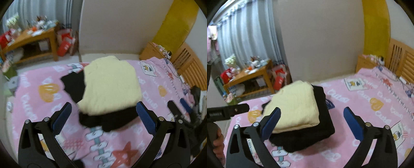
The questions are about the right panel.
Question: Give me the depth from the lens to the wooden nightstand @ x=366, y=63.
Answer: 1.029 m or so.

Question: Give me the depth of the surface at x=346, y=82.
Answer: 0.610 m or so.

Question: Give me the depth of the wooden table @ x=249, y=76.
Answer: 0.937 m or so.

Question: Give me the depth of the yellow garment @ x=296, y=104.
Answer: 0.275 m or so.

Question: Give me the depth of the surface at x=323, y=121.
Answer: 0.282 m or so.

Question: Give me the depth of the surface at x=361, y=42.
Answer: 1.198 m or so.

